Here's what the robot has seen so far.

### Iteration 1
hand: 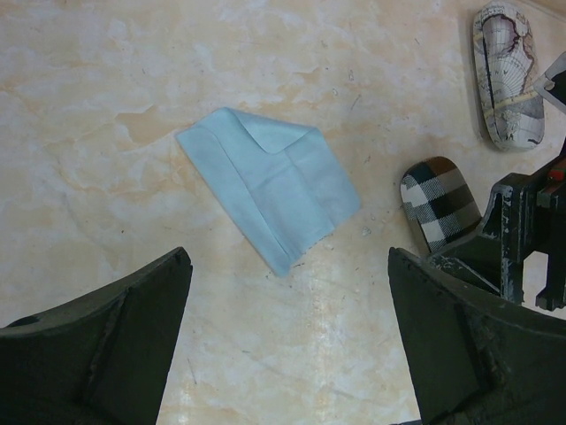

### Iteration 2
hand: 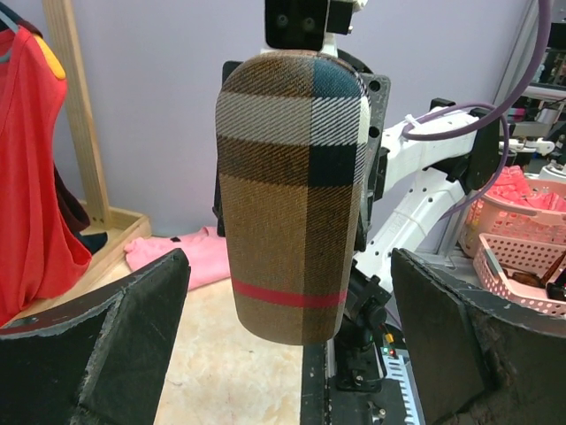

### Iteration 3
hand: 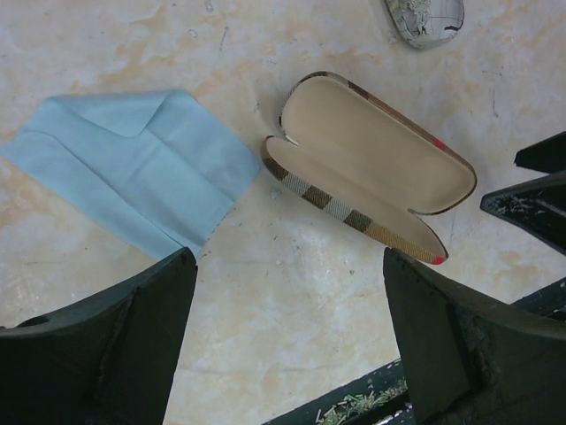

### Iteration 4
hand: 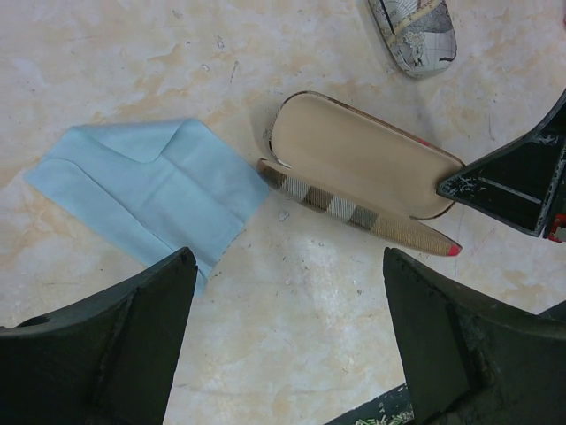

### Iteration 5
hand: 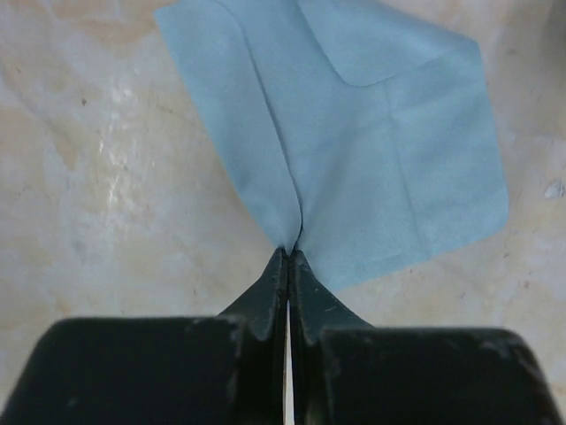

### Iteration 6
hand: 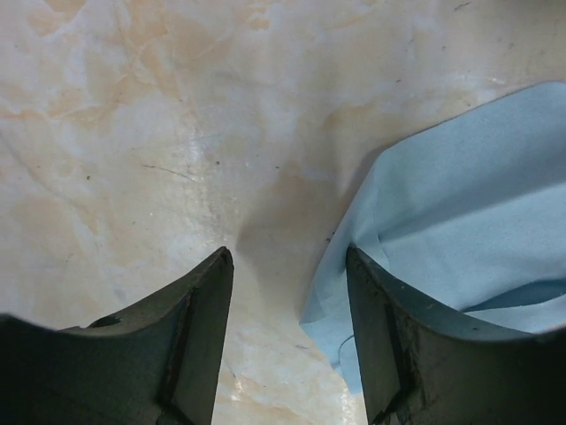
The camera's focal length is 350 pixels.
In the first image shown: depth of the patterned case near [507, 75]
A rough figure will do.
33 cm
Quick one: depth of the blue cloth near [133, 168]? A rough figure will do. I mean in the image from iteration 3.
23 cm
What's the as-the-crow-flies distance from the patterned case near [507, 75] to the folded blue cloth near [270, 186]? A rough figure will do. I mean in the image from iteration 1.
26 cm
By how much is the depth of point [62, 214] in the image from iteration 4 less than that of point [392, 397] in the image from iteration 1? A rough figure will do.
6 cm
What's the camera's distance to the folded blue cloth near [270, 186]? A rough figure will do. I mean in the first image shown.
29 cm
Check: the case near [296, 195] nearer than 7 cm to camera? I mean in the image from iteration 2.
No
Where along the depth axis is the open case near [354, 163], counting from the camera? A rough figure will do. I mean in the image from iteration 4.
26 cm
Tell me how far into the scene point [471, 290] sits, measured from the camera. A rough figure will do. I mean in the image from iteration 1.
10 cm
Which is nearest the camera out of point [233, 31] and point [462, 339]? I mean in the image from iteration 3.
Point [462, 339]
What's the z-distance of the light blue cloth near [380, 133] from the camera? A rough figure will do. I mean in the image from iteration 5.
14 cm
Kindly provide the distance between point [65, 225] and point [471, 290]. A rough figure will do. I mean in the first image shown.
25 cm
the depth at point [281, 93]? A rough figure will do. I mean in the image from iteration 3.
27 cm
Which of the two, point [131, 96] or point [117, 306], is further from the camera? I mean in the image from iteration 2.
Point [131, 96]
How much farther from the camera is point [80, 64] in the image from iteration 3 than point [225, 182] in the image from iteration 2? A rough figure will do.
8 cm
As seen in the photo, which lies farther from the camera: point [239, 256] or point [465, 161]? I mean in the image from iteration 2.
Point [465, 161]
